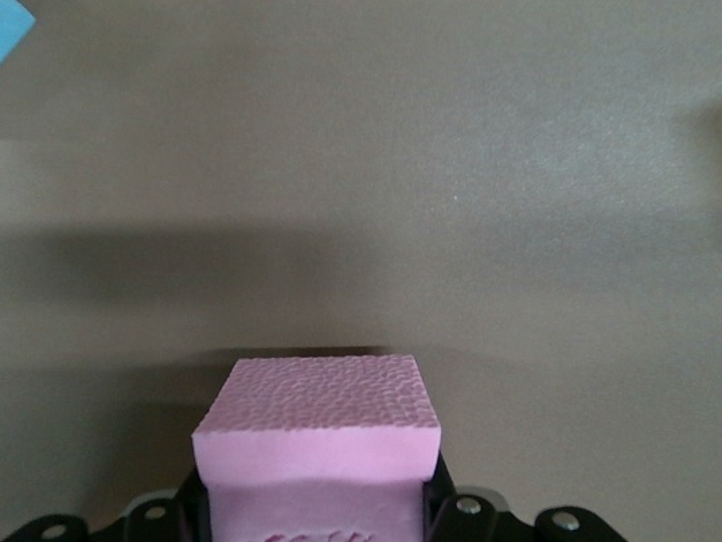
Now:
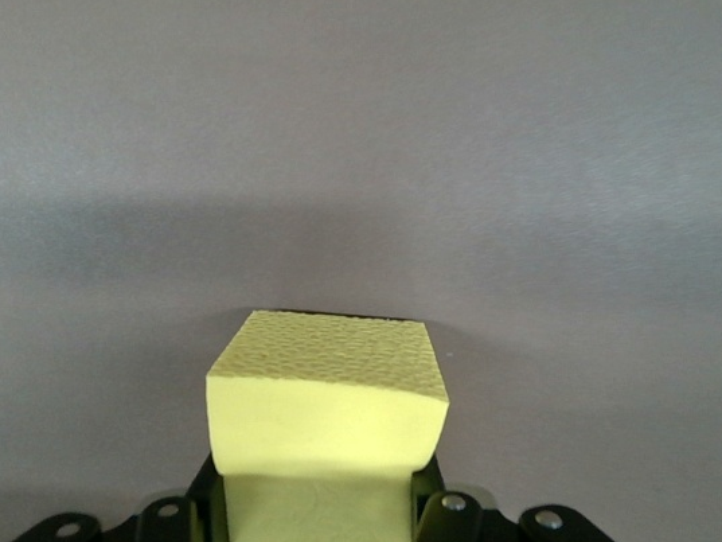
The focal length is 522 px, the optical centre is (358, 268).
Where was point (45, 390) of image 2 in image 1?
[60, 266]
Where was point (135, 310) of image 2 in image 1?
[145, 177]
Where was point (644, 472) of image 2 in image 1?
[654, 303]
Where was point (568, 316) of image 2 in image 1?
[569, 152]
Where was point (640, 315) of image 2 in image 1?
[640, 145]
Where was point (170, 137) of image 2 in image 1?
[169, 2]
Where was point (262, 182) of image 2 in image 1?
[263, 39]
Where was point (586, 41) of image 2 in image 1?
out of view
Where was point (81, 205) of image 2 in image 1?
[85, 77]
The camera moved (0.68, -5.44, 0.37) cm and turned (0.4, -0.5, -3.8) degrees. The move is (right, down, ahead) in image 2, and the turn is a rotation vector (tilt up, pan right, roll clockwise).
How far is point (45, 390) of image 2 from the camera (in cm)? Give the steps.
In image 1: (60, 266)
Lens distortion: small
Without the rotation = (60, 266) rotated by (-0.4, 0.5, 3.8) degrees = (67, 250)
Parallax in y = 250 − 390 = -140 px
Pixels from centre = 250 − 268 = -18 px
Depth = (focal length × move down − pixels from centre × move ahead) ÷ parallax = (522 × (-5.44) − (-18) × 0.37) ÷ (-140) = (-2839.68 − (-6.66)) ÷ (-140) = -2833.02 ÷ (-140) = 20.2 cm
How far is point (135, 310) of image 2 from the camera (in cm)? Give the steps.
In image 1: (145, 177)
Lens distortion: small
Without the rotation = (145, 177) rotated by (-0.4, 0.5, 3.8) degrees = (157, 167)
Parallax in y = 167 − 310 = -143 px
Pixels from centre = 167 − 268 = -101 px
Depth = (focal length × move down − pixels from centre × move ahead) ÷ parallax = (522 × (-5.44) − (-101) × 0.37) ÷ (-143) = (-2839.68 − (-37.37)) ÷ (-143) = -2802.31 ÷ (-143) = 19.6 cm
